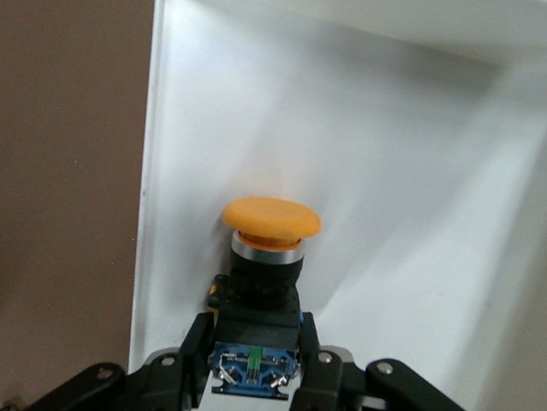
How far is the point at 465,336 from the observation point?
0.192 m

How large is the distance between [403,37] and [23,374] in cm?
50.2

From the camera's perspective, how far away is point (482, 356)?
7.77 inches

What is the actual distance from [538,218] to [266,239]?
0.146 m

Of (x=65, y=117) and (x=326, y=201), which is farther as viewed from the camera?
(x=65, y=117)

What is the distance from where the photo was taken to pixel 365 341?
0.186 m

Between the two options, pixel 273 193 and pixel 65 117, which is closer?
pixel 273 193

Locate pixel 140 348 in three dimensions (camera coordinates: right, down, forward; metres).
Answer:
(-0.065, 0.070, 0.165)

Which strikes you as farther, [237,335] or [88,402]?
[237,335]

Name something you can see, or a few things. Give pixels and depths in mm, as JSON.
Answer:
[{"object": "small yellow-capped push button", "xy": [267, 258], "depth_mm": 132}]

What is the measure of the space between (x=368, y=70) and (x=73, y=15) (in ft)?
0.945

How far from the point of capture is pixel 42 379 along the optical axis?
15.66 inches

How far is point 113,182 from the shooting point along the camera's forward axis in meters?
0.346

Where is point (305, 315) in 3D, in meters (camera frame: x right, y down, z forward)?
(0.014, 0.049, 0.150)

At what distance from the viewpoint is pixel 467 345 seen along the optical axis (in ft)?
0.639

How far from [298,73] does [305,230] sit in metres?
0.065

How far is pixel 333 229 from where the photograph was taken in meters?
0.164

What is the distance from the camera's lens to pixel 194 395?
0.404 feet
